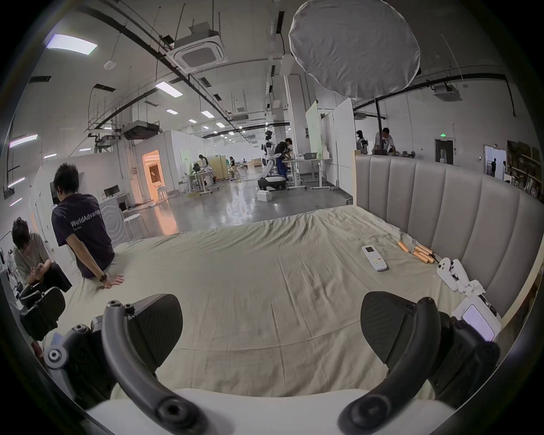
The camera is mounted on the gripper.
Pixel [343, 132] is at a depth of 2.54 m.
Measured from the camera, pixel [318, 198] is 3.03 m away.
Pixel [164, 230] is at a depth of 2.64 m.
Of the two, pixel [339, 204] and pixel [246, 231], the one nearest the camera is pixel [246, 231].
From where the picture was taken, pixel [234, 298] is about 0.45 m away.
